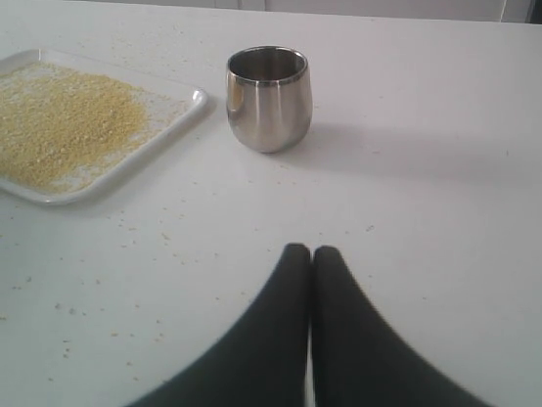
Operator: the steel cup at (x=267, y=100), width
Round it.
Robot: About 8 cm, judging by the image.
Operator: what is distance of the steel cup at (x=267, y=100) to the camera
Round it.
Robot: The steel cup at (x=267, y=100) sits about 42 cm away.
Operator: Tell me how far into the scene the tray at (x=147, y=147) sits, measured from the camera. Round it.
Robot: Roughly 46 cm.
